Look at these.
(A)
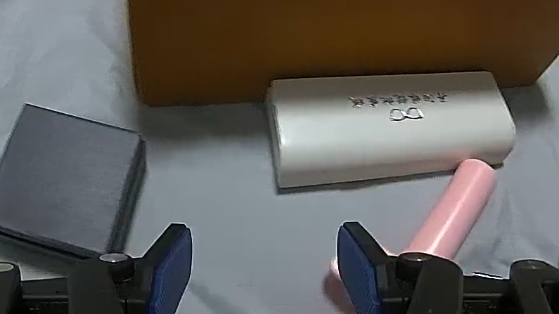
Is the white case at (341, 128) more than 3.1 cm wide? yes
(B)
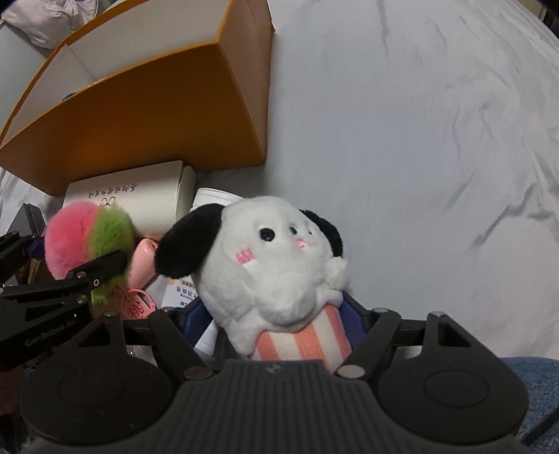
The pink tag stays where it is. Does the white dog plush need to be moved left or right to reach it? left
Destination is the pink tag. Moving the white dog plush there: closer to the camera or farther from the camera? farther
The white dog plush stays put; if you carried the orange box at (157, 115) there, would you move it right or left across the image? right
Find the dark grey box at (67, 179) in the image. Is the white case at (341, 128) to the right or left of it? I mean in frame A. right
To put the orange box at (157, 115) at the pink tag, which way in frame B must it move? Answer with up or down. down
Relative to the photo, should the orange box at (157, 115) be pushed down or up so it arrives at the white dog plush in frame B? down
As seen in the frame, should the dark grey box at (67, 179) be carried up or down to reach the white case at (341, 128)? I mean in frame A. up
